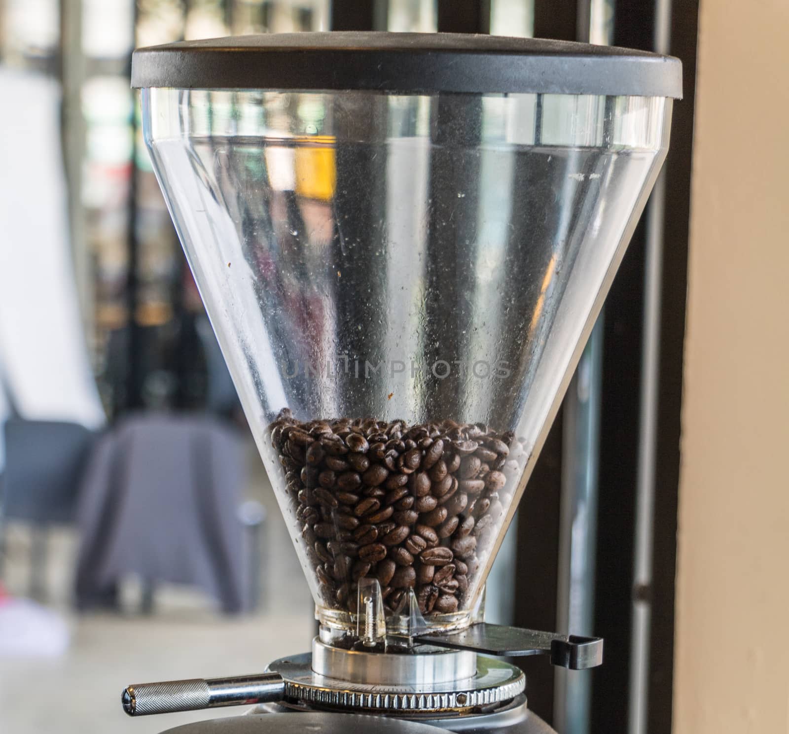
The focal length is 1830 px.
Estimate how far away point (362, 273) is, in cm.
64.9
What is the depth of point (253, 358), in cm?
67.2
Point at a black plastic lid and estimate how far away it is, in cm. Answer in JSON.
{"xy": [408, 66], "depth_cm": 58.7}
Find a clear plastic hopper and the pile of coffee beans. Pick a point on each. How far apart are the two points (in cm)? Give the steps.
Clear plastic hopper: pixel (401, 304), depth: about 65.1 cm
Pile of coffee beans: pixel (397, 503), depth: about 64.3 cm
Difference in the image plane: about 7.0 cm
Depth difference = 65.1 - 64.3 = 0.8 cm
Distance = sqrt(difference in the image plane^2 + depth difference^2) = sqrt(7.0^2 + 0.8^2) = 7.0 cm
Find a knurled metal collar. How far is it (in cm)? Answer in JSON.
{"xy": [403, 695], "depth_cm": 62.9}
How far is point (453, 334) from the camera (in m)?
0.652
